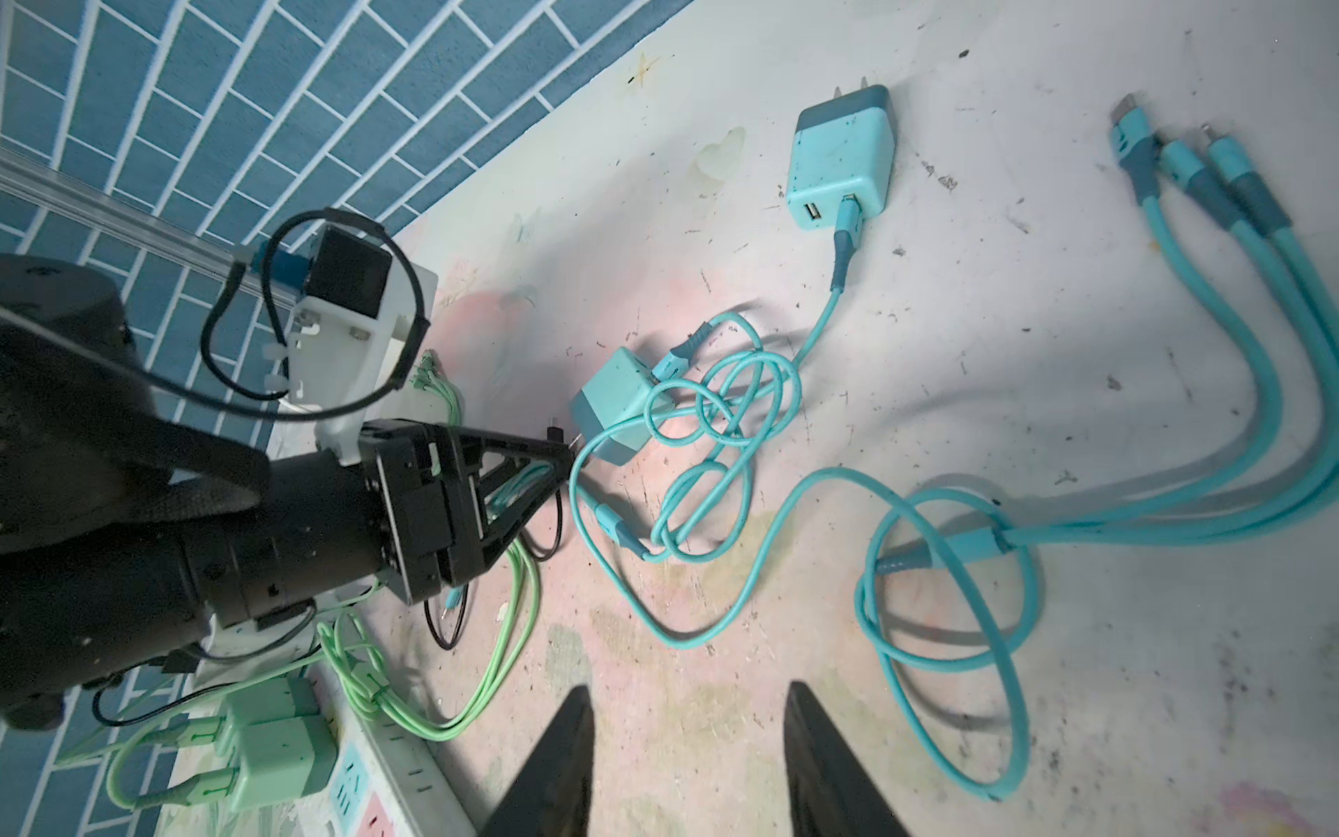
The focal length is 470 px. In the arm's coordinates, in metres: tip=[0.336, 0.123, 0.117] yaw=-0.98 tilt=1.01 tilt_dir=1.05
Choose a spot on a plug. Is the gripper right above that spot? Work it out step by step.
Plug: pixel (844, 146)
Going straight down, the gripper lands at: (839, 678)
Offset right in the image ≈ 0.040 m
Offset up in the image ≈ 0.197 m
Image right, in the arm's axes = (cos(yaw), sin(yaw)) = (cos(-0.98), sin(-0.98)) = (0.557, -0.830)
Image up, in the arm's axes = (-sin(yaw), cos(yaw)) = (0.830, 0.557)
Move = offset right × image right + offset up × image up = 0.040 × (0.557, -0.830) + 0.197 × (0.830, 0.557) = (0.186, 0.077) m
Goal = tip + move = (0.336, 0.123) + (0.186, 0.077) = (0.522, 0.200) m
Distance to move = √(0.186² + 0.077²) = 0.201 m
Lined up (within 0.02 m)? 0.201 ≥ 0.02, so no
